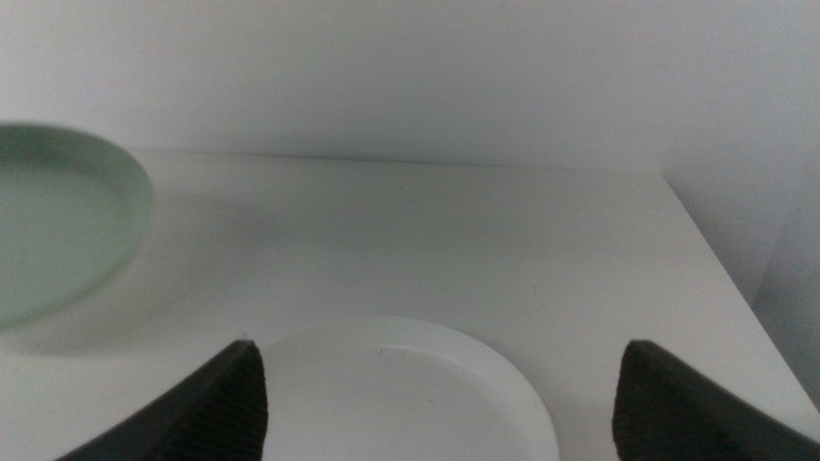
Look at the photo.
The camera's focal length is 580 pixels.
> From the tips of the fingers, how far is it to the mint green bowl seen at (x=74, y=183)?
Around 0.432m to the mint green bowl seen at (x=74, y=183).
